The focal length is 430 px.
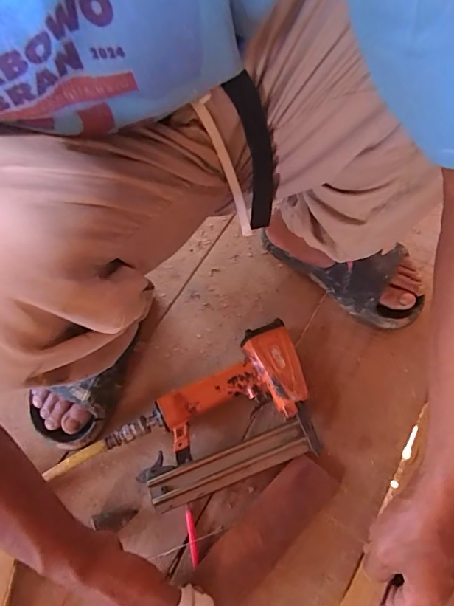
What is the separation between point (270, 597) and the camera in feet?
1.532

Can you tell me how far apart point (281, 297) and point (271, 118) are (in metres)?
0.312

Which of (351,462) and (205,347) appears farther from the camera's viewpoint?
(205,347)

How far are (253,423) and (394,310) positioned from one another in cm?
24.5

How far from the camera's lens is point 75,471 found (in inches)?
21.74

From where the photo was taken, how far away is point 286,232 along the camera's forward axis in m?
0.626

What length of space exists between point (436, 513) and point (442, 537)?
0.070 ft

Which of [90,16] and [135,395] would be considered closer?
[90,16]

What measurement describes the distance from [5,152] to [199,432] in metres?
0.411

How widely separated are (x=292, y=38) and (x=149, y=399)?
43.8 centimetres

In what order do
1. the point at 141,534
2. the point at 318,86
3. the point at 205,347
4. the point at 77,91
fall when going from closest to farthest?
1. the point at 77,91
2. the point at 318,86
3. the point at 141,534
4. the point at 205,347

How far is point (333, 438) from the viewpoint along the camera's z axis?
1.782 feet

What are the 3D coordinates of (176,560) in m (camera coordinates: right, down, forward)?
(-0.060, 0.307, 0.499)

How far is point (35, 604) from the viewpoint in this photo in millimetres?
469

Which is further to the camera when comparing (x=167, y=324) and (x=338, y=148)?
(x=167, y=324)

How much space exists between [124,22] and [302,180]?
247mm

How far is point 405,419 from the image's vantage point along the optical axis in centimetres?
54.4

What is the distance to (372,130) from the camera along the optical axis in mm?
344

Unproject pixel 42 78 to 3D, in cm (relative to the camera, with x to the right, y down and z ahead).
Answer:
(-8.6, -10.4, 21.5)

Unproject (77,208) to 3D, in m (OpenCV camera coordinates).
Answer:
(-0.085, -0.053, 0.258)

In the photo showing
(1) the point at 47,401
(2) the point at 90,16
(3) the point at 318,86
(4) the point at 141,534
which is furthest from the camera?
(1) the point at 47,401

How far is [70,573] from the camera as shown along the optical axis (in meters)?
0.360

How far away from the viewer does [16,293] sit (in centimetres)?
21.0
